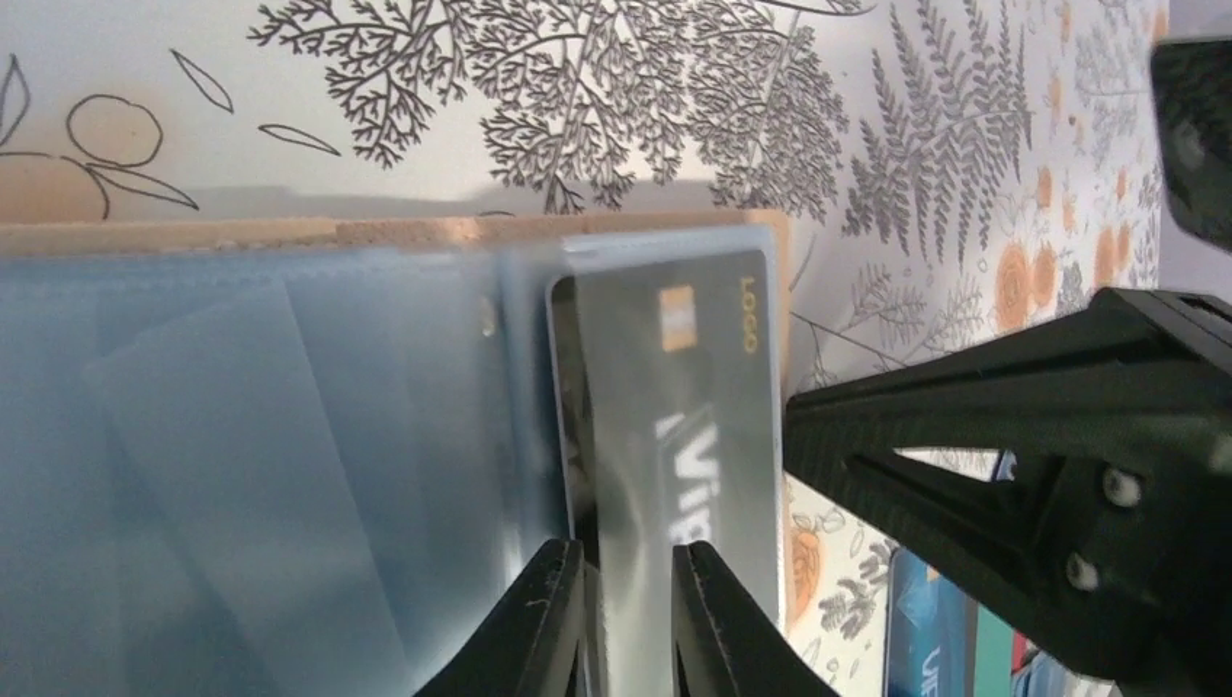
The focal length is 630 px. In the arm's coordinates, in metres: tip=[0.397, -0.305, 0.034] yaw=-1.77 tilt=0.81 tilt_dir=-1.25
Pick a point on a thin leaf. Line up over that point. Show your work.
Thin leaf: pixel (121, 177)
Where the gripper would land: (591, 555)
Gap right in the picture ~ -0.057 m
Gap up in the picture ~ 0.057 m
Picture right, in the arm's axes = (cos(yaw), sin(yaw)) = (cos(-1.77), sin(-1.77)) = (-0.198, -0.980)
Picture up, in the arm's axes = (-sin(yaw), cos(yaw)) = (0.980, -0.198)
Move = gap right * picture right + gap up * picture up = -0.057 * (-0.198, -0.980) + 0.057 * (0.980, -0.198) = (0.067, 0.045) m
Goal = tip + move = (0.397, -0.305) + (0.067, 0.045) = (0.464, -0.260) m
Distance to move = sqrt(0.067**2 + 0.045**2) = 0.081 m
Lined up before the move (within 0.02 m)? 0.081 >= 0.02, so no
